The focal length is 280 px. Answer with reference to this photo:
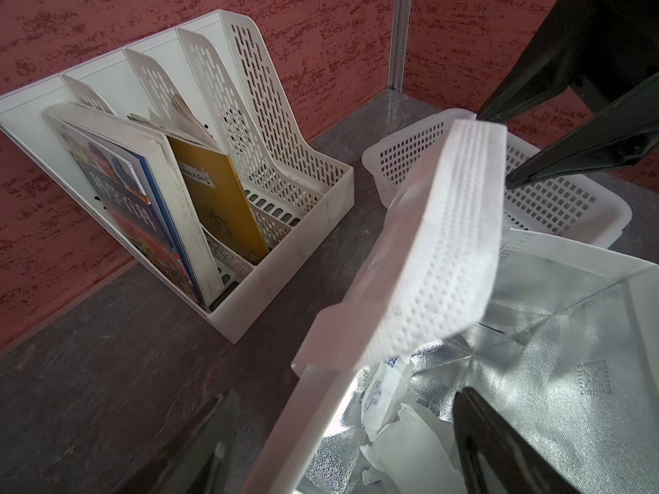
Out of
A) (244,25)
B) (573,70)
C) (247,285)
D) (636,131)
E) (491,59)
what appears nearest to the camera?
(636,131)

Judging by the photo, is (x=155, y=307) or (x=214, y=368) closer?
(x=214, y=368)

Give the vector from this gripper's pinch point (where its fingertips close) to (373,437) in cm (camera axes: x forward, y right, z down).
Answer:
(19.7, 4.2, 13.9)

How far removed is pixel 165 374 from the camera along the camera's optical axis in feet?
1.336

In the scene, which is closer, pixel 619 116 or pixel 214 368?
pixel 619 116

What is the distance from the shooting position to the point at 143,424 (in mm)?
375

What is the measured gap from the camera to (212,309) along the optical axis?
454mm

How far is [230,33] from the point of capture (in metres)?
0.464

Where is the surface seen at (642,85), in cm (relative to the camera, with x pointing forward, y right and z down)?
(12.4, 15.1, -7.3)

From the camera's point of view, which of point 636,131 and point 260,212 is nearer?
point 636,131

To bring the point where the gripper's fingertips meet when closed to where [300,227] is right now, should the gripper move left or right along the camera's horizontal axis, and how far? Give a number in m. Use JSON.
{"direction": "left", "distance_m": 0.050}

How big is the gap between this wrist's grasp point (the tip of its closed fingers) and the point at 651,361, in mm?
191

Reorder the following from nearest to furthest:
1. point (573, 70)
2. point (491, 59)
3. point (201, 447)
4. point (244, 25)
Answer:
point (201, 447) < point (573, 70) < point (244, 25) < point (491, 59)

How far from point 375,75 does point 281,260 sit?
2.105 feet

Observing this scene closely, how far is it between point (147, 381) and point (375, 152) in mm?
487

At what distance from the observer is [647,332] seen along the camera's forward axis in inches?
6.15

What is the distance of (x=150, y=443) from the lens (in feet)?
1.188

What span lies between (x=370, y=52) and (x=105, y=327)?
0.811 meters

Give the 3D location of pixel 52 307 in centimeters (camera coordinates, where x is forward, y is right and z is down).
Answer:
(48.6, -45.5, 9.3)

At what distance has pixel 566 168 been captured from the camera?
164 mm

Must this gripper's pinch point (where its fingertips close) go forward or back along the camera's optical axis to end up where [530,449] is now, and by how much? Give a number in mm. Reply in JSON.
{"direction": "back", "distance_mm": 31}

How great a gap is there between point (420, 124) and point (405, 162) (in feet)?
0.231

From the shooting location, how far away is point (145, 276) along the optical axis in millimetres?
509

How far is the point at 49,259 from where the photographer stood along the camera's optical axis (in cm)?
46.1

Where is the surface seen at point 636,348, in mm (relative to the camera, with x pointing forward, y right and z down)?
(160, 190, 59)

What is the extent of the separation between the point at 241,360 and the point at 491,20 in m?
0.835

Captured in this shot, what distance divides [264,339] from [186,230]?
18.2 cm
